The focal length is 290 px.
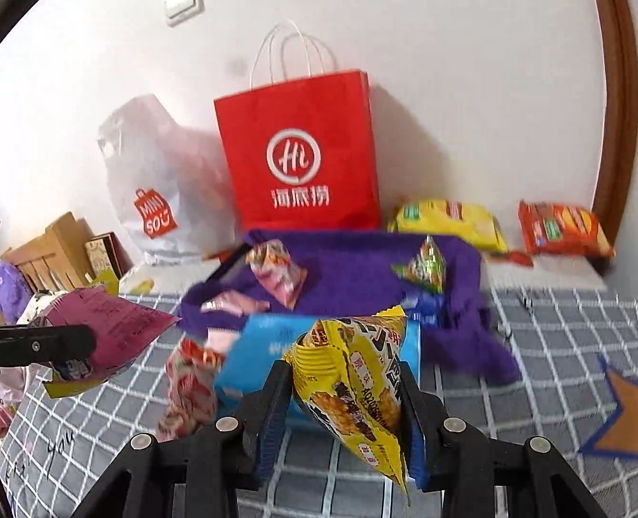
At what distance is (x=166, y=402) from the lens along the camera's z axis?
0.25 meters

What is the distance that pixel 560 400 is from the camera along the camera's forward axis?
174 mm

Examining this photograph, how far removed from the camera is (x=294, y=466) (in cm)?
18.6

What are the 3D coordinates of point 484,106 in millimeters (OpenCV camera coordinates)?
(269, -268, 390)

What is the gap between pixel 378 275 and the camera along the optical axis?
0.38m

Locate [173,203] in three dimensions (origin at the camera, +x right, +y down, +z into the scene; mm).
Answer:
(-247, -99, 453)

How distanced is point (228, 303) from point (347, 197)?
0.752ft

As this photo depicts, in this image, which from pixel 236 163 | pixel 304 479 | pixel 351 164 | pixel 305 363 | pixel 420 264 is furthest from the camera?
pixel 236 163

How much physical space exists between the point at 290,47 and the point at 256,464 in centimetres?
54.8

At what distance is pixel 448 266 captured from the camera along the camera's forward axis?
13.93 inches

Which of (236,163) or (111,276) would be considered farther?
(236,163)

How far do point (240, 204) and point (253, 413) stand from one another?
44.1cm

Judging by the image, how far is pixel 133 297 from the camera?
0.41 meters

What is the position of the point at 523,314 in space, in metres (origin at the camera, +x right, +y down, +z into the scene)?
(0.234, 0.058, 0.274)

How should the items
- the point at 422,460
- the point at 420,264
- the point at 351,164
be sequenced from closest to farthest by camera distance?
the point at 422,460, the point at 420,264, the point at 351,164

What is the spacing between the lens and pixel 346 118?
366 millimetres

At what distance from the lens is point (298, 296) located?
0.37 meters

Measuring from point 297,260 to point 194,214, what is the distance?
0.20 metres

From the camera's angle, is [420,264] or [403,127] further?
[403,127]

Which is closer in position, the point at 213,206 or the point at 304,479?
the point at 304,479

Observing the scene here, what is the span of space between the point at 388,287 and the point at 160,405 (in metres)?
0.30

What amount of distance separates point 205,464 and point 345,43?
535 millimetres

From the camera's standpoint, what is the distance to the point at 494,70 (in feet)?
1.15
